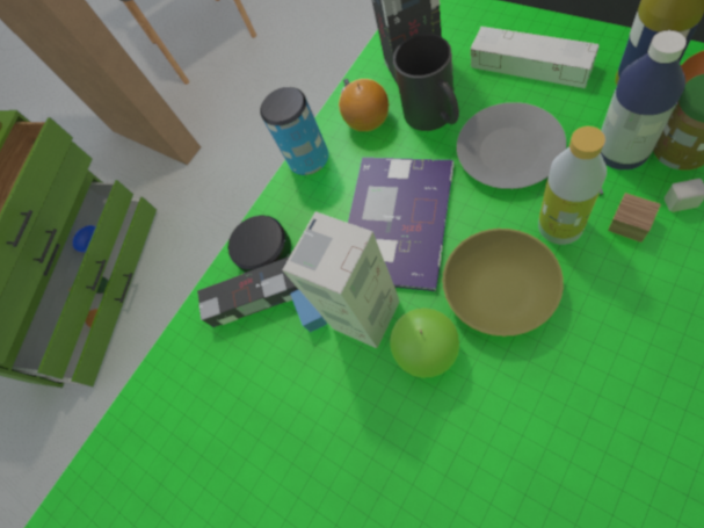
**Which is at less depth: point (277,48) or the plate at pixel (510,144)?**
plate at pixel (510,144)

**I'd like to know the distance between the bowl at pixel (502,282) and the plate at pixel (510,144). Give it in centimetres.**
21.0

**How far away does the bowl at pixel (502,282) sit from the point where this was shot (centimetres)?**
61.7

**Where along the depth axis is the block at pixel (633,217), counting from the camera (centimetres)?**
58.7

**closest to cam between point (423,7) and the bottle at pixel (644,103)?**
bottle at pixel (644,103)

**Who's closer to the camera, point (117,223) or point (674,233)?**
point (674,233)

